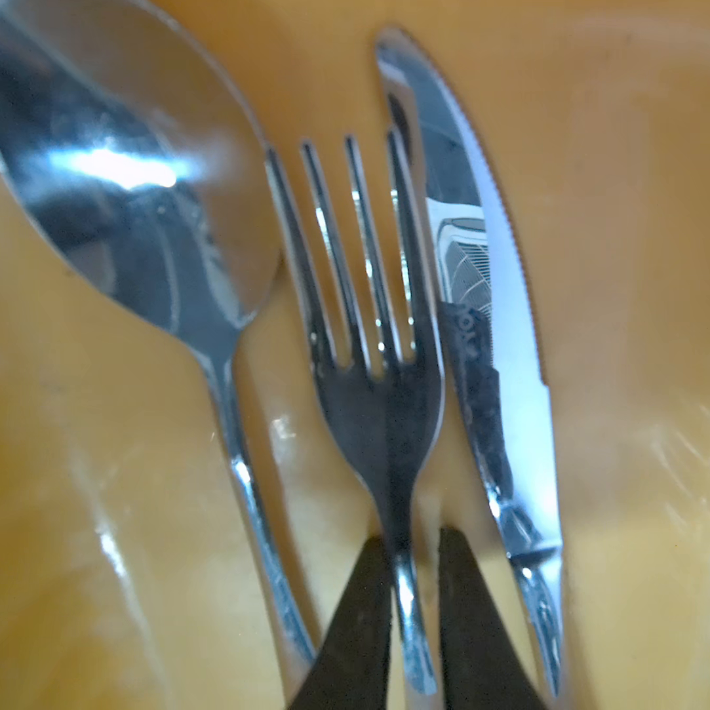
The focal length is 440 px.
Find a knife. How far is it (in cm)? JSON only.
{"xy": [484, 301], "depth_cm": 7.1}
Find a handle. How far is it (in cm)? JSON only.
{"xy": [296, 653], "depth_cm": 10.2}
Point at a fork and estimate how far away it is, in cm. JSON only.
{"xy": [379, 405], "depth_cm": 7.7}
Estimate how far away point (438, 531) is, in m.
0.087
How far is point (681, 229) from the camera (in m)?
0.070
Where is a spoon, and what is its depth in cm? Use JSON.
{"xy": [117, 121], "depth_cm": 5.8}
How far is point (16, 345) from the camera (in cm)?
7.3
